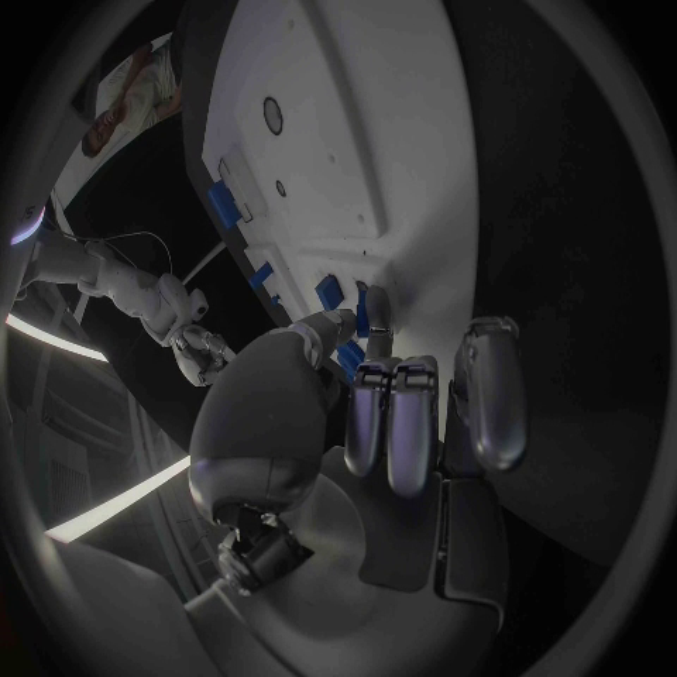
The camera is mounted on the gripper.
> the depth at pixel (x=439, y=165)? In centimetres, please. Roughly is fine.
6 cm
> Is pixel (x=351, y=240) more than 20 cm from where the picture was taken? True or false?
False
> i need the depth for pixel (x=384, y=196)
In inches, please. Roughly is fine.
4 in
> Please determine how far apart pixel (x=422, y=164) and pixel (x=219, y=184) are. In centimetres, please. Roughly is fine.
29 cm
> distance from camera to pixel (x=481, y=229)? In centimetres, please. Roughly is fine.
7 cm
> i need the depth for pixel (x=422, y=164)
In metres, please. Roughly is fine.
0.07 m
